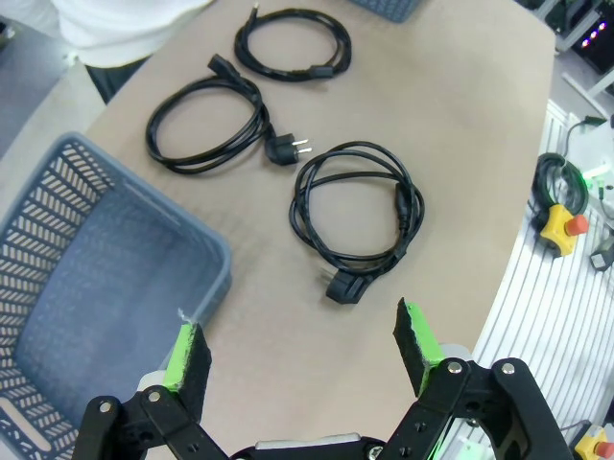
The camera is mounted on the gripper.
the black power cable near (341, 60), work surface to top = 0.034 metres.
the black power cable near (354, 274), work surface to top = 0.032 metres.
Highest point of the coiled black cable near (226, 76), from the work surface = 0.030 metres.
